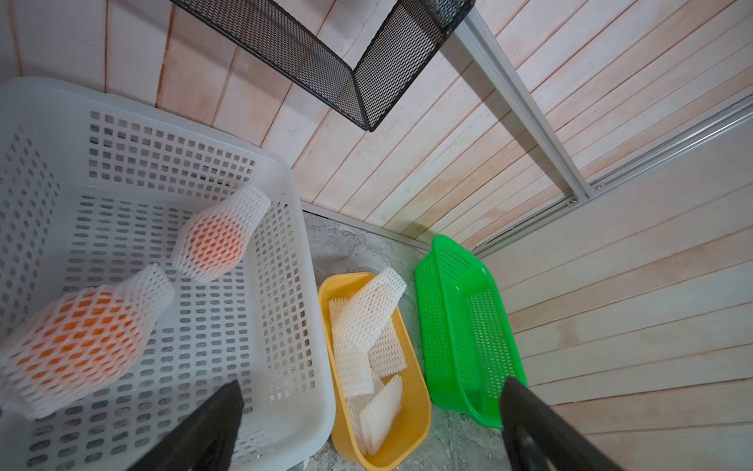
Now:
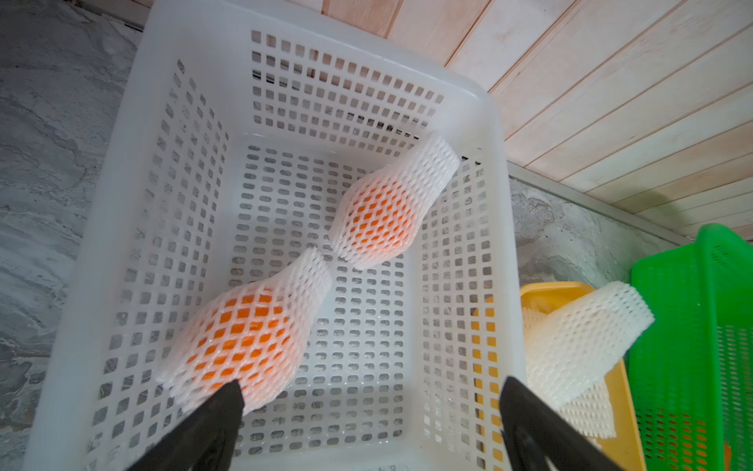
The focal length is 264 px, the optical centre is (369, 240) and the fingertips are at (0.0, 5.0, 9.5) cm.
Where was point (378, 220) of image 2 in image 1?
[211, 239]
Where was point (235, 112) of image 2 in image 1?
[69, 168]
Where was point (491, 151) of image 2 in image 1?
[290, 194]
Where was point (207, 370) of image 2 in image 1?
[31, 363]
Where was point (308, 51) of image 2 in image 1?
[142, 127]
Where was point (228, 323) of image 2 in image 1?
[62, 323]
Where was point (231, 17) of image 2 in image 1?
[71, 102]
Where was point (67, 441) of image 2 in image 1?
out of view
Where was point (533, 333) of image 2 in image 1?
[344, 310]
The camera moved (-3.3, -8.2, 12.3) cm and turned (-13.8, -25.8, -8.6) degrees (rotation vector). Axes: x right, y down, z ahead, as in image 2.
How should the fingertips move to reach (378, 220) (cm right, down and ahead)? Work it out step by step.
In image 1: (211, 239)
Lens distortion: small
Corrected for the turn = (211, 239) rotated by (13.8, 25.8, 8.6) degrees = (349, 165)
Shift in y = 165 - 220 = -55 px
Pixels from centre = 165 - 240 = -75 px
Depth = (focal length * move down - pixels from centre * move ahead) / shift = (264 * (-8.2) - (-75) * 12.3) / (-55) = (-2164.8 - (-922.5)) / (-55) = -1242.3 / (-55) = 22.6 cm
Right of the camera = (x - centre x) * depth / focal length = (378 - 369) * 22.6 / 264 = 0.8 cm
Down from the camera = (y - centre y) * depth / focal length = (220 - 240) * 22.6 / 264 = -1.7 cm
From the fingertips = (right, down, depth) - fingertips = (0.8, -1.7, 22.6) - (0.0, 5.0, 9.5) = (0.8, -6.7, 13.1) cm
Between the fingers? no
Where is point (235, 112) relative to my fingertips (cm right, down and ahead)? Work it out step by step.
In image 1: (69, 168)
Lens distortion: small
Corrected for the turn = (69, 168) rotated by (13.8, 25.8, 8.6) degrees = (257, 98)
Shift in x = 257 - 235 = 22 px
Pixels from centre = 257 - 369 = -112 px
Depth = (focal length * move right - pixels from centre * move ahead) / shift = (264 * (-3.3) - (-112) * 12.3) / 22 = (-871.2 - (-1377.6)) / 22 = 506.4 / 22 = 23.0 cm
Right of the camera ~ -11.7 cm
Down from the camera ~ -10.5 cm
From the fingertips = (right, down, depth) - fingertips = (-11.7, -10.5, 23.0) - (0.0, 5.0, 9.5) = (-11.7, -15.5, 13.5) cm
Between the fingers? no
